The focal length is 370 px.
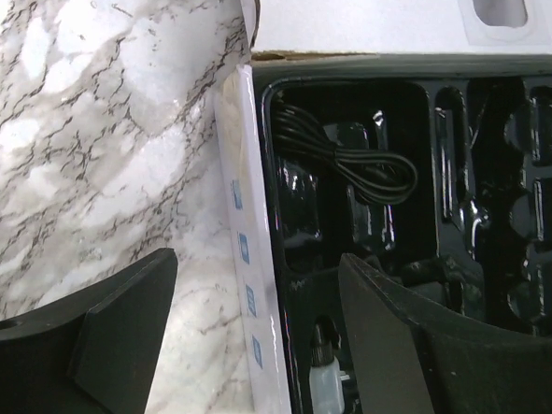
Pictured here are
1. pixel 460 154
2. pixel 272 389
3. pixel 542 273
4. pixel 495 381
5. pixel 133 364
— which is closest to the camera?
pixel 495 381

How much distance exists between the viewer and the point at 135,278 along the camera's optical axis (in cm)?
10.9

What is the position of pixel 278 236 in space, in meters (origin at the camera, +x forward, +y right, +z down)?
(0.173, 0.001, 0.014)

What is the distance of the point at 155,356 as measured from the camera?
0.415 ft

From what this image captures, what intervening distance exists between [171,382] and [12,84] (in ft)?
0.605

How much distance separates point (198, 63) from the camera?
8.41 inches

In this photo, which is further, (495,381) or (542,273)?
(542,273)

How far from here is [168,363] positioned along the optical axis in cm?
21.5

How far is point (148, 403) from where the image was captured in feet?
0.695

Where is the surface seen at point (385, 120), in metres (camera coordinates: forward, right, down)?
(0.223, 0.066, -0.052)

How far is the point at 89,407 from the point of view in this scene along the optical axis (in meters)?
0.081

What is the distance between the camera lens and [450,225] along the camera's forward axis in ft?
0.735

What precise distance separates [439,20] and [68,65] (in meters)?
0.201

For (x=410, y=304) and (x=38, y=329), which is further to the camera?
(x=410, y=304)

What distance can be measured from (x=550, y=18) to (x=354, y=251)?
0.196m

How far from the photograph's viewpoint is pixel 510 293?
257mm

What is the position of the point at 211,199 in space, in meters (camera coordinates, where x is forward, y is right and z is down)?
(0.220, -0.039, -0.004)

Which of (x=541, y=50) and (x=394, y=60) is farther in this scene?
(x=541, y=50)

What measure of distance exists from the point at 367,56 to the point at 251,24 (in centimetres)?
6.2

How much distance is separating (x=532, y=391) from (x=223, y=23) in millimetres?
226

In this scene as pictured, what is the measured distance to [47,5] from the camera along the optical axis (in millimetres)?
185

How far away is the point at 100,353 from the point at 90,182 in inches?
5.22

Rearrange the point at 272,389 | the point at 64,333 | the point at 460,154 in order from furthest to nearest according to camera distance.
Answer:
the point at 460,154, the point at 272,389, the point at 64,333
